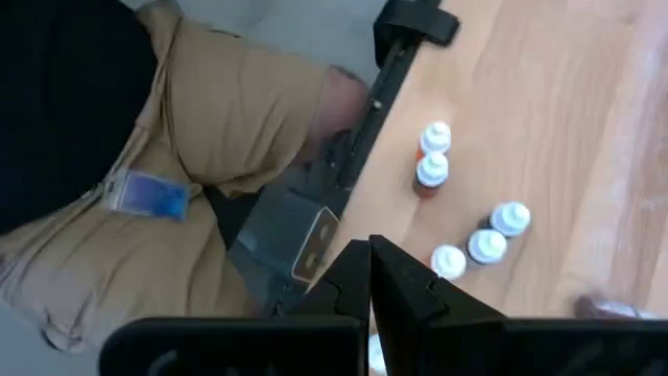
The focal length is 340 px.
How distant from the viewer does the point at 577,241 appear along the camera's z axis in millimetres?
206

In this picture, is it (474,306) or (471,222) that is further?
(471,222)

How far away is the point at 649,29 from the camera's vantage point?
239 millimetres

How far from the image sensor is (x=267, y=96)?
519 millimetres

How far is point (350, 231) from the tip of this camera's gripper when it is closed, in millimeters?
118

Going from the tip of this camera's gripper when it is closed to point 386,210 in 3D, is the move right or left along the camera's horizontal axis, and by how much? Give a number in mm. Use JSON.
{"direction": "right", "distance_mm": 24}

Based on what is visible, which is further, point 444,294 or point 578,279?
point 578,279

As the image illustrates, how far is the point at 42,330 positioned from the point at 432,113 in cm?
59.6

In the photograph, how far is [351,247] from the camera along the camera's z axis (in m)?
0.095

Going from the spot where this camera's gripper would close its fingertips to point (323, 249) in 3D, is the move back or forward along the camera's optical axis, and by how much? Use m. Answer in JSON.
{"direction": "forward", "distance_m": 0.097}

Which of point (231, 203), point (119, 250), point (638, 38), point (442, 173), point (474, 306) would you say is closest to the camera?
point (474, 306)

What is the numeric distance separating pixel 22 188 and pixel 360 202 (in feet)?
1.410

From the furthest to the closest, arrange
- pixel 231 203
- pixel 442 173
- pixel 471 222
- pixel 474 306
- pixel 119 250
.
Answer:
1. pixel 231 203
2. pixel 119 250
3. pixel 471 222
4. pixel 442 173
5. pixel 474 306

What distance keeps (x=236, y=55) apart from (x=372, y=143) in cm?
39.9

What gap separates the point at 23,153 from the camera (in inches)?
15.08

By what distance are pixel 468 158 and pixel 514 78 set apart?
71mm

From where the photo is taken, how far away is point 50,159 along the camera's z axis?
410 millimetres

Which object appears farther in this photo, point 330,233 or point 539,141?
point 539,141

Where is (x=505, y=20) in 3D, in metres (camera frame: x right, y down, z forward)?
(0.131, -0.130, 0.258)

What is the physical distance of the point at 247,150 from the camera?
52.6 cm

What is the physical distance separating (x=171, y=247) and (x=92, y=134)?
18.3cm

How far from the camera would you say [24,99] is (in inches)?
14.49

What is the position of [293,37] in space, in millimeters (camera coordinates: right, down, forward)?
(-152, -556, 1233)

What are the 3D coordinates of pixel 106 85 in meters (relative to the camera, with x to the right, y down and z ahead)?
(-0.303, -0.138, 0.444)

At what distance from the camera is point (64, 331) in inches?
18.24

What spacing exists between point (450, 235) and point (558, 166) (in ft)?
0.281

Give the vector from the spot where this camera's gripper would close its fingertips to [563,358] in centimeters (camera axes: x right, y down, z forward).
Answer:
(1.4, 0.0, -7.3)
